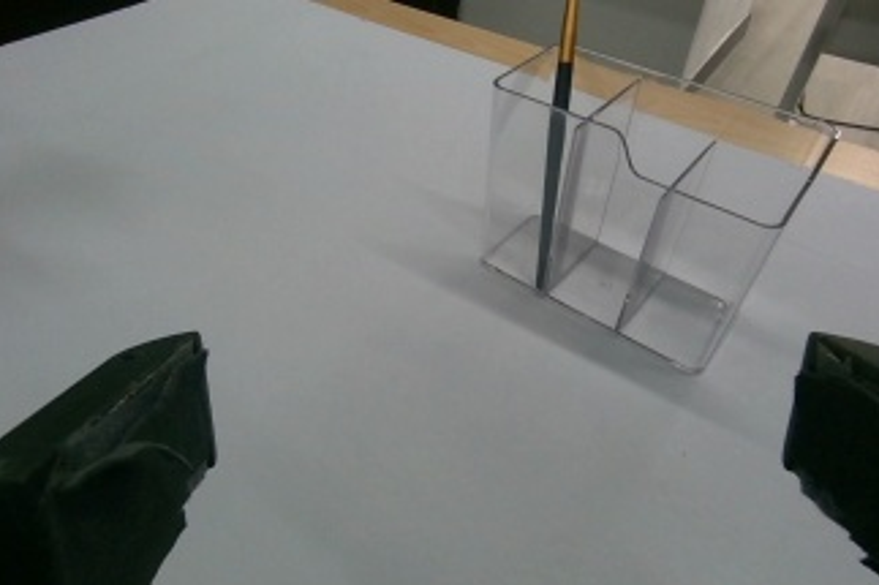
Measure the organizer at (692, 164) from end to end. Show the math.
Actual size ≈ 12.5 cm
Edge pixels: (493, 109), (765, 253)
Apparent size = sqrt((765 - 493)^2 + (253 - 109)^2) = 308 px
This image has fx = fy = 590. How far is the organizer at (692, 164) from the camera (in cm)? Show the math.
Distance = focal length * actual size / apparent size = 590 * 12.5 / 308 = 23.9 cm
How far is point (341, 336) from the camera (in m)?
0.287
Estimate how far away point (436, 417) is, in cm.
25.7
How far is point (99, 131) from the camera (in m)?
0.414
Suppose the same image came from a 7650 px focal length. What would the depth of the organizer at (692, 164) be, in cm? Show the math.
Distance = focal length * actual size / apparent size = 7650 * 12.5 / 308 = 310.5 cm
